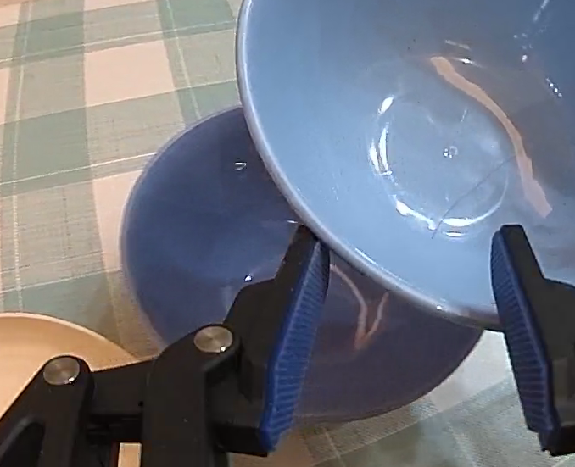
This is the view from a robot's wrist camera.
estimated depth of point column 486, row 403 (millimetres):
350
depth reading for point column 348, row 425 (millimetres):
343
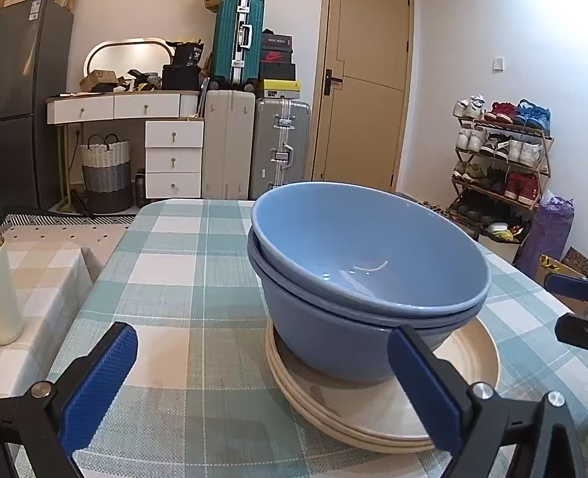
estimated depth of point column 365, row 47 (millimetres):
2660
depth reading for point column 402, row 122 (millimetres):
3110
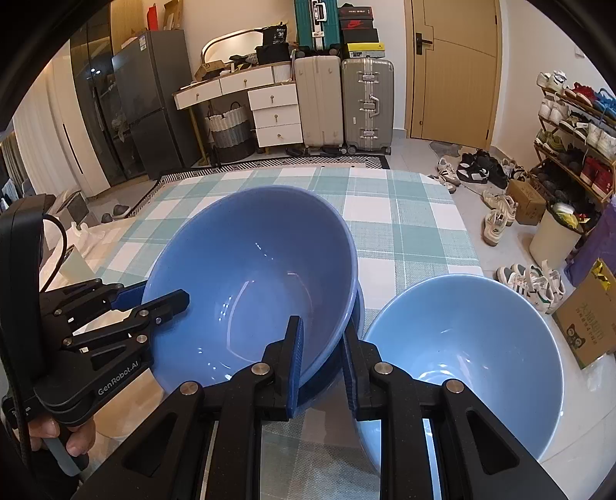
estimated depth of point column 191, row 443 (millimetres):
46
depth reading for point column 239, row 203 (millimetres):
205
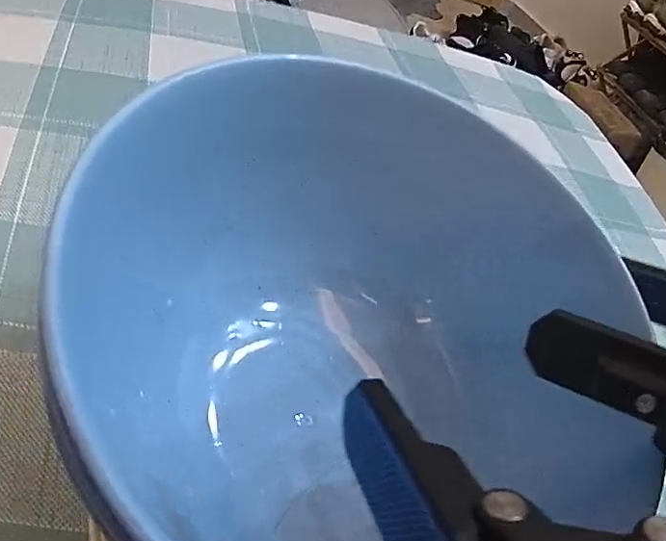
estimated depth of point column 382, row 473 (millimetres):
108
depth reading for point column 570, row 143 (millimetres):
677
